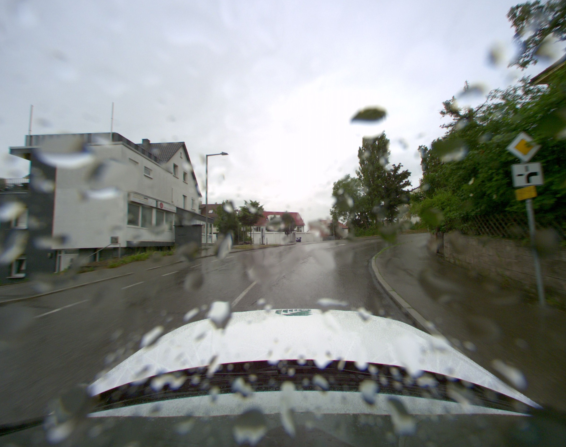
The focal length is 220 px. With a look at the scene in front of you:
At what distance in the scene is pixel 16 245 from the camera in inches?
547

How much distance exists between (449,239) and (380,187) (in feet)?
116

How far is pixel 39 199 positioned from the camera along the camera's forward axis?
46.0 ft

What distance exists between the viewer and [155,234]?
16.6 m

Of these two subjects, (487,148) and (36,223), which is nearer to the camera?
(487,148)

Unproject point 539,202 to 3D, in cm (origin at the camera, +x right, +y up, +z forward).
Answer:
(543, 45, 449)

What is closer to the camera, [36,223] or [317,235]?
[36,223]

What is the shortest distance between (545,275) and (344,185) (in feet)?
130

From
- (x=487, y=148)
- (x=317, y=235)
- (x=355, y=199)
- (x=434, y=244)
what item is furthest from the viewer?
(x=317, y=235)

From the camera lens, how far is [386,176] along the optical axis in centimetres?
3997

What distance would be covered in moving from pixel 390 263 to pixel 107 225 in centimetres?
1552

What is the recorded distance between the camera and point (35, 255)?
1372 centimetres

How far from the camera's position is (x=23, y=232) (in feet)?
45.8

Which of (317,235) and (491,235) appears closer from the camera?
(491,235)

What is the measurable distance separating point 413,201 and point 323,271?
12.7 meters

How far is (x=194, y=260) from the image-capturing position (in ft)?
38.1

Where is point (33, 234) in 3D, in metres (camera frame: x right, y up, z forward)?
(-15.07, -0.64, 13.84)

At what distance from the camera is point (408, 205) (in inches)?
574

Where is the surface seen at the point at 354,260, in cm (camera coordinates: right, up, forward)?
(337, -171, 1028)

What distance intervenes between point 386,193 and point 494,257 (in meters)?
42.2

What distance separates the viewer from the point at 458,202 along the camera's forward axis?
725 cm

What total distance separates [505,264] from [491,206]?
1.49 m

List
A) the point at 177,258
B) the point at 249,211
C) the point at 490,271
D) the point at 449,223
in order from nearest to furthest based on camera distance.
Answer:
1. the point at 490,271
2. the point at 449,223
3. the point at 177,258
4. the point at 249,211
